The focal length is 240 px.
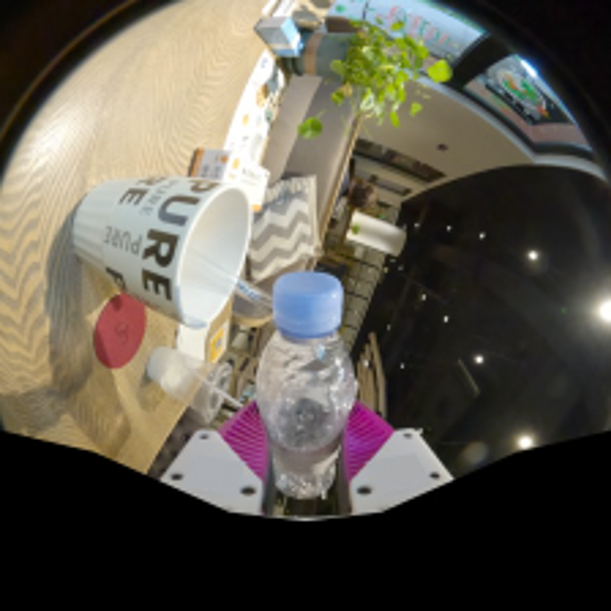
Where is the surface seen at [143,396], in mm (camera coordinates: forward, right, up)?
(267, -240, -136)

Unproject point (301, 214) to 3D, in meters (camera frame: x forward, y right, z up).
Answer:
(1.140, -0.028, 0.452)

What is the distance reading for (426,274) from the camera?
4242 mm

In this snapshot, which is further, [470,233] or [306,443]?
[470,233]

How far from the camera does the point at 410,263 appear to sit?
514.1 cm

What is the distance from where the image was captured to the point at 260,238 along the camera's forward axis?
1083 millimetres

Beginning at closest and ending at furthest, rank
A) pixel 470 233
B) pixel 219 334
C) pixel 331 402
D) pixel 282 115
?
pixel 331 402
pixel 219 334
pixel 282 115
pixel 470 233

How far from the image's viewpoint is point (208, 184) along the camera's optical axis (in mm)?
104

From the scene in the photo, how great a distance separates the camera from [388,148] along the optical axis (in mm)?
2782

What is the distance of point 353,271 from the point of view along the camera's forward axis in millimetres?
6232

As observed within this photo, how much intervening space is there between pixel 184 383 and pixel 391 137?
3.281 metres

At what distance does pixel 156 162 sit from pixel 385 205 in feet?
21.920

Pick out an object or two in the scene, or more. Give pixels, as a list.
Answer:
- capped water bottle (306, 383)

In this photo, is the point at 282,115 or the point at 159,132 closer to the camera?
the point at 159,132

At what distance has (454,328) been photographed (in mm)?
2969

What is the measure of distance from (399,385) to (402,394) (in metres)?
0.252

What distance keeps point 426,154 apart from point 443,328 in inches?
101.54

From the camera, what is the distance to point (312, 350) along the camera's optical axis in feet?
0.302
